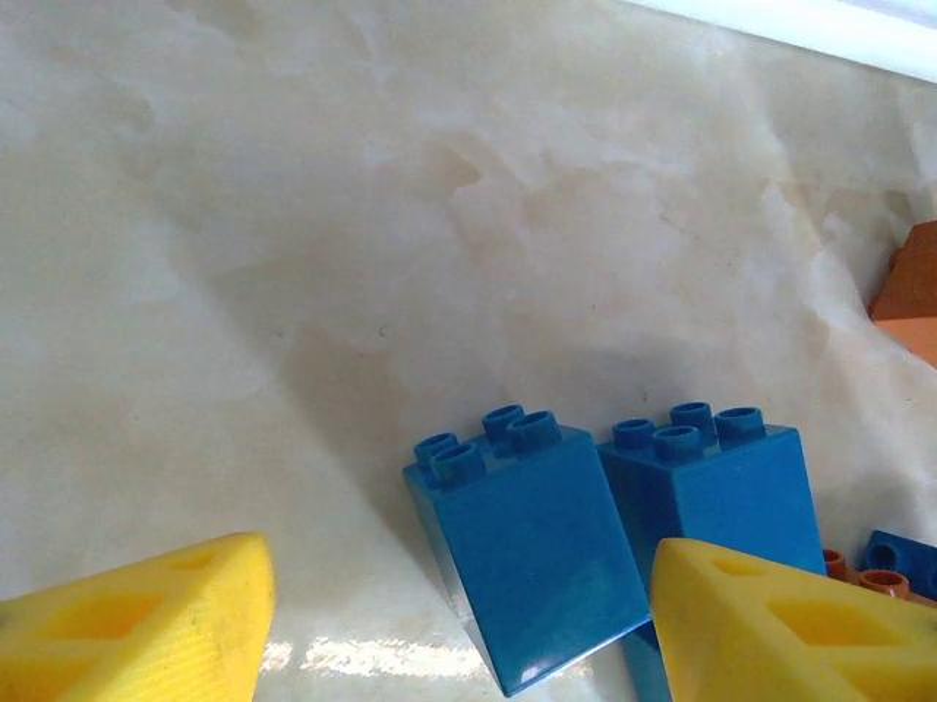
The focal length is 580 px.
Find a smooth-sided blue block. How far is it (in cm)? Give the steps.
Position in the image: (516, 505)
Edges: (483, 418), (574, 660)
Size in the image = sqrt((574 - 483)^2 + (660 - 418)^2) = 259 px
Real size ≈ 4.9 cm
Depth = focal length * real size / size in the image = 580 * 4.9 / 259 = 11.0 cm
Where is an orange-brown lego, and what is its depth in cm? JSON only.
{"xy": [902, 310], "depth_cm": 15.0}
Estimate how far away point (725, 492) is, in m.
0.113
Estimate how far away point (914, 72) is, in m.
0.134
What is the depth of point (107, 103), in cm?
11.2
